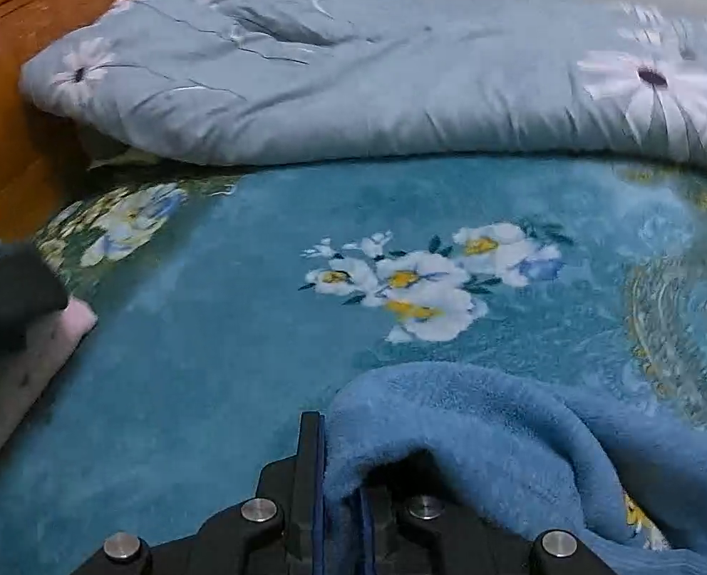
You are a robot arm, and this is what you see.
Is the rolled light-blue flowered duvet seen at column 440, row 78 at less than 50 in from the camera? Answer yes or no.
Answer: yes
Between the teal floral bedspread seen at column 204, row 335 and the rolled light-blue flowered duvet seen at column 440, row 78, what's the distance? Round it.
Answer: 17 in
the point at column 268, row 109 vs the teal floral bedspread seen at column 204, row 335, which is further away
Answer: the point at column 268, row 109
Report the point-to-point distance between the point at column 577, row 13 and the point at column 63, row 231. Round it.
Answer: 44 in
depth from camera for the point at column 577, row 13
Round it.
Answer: 28 in
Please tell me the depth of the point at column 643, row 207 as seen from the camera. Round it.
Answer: 14 in
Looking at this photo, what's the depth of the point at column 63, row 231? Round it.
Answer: 28 in
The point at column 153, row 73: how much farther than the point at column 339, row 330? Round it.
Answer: 11 in
